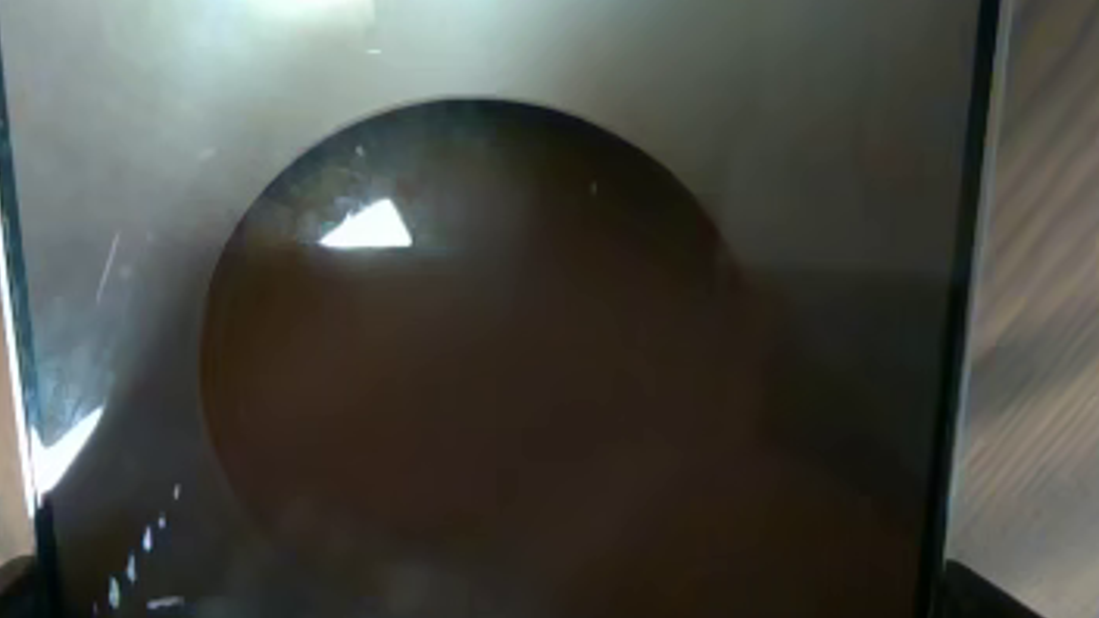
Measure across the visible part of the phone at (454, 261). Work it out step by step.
Physical size ≈ 8.1 cm
Opposite edges: (0, 263), (971, 259)
Size in pixels = √((971 − 0)² + (263 − 259)²) = 971 px
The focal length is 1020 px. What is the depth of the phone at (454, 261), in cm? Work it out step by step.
Depth = focal length × physical size ÷ size in pixels = 1020 × 8.1 ÷ 971 = 8.5 cm
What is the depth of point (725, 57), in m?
0.081
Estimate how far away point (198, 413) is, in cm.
8.6
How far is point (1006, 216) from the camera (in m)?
0.247
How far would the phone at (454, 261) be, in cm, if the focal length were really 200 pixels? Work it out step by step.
Depth = focal length × physical size ÷ size in pixels = 200 × 8.1 ÷ 971 = 1.7 cm
